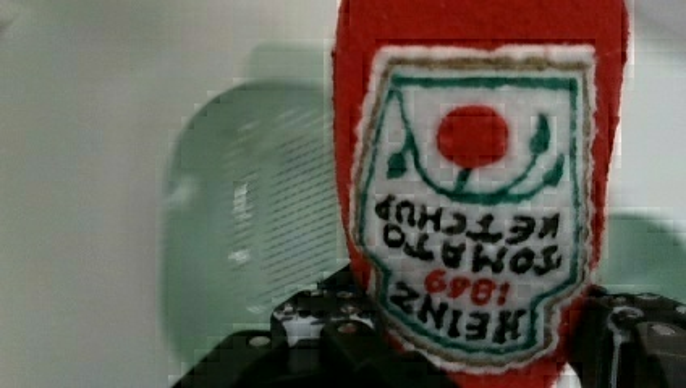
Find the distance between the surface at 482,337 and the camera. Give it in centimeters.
~12.1 cm

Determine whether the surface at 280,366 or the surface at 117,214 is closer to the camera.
the surface at 280,366

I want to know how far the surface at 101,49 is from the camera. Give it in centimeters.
~39.9 cm

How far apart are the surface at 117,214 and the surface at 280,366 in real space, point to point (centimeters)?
~33.2 cm

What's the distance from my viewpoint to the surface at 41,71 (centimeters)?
~39.8 cm

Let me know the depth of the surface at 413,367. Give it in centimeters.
~8.6 cm

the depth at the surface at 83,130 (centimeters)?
~39.5 cm

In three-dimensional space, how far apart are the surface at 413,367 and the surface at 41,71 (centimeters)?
~42.2 cm

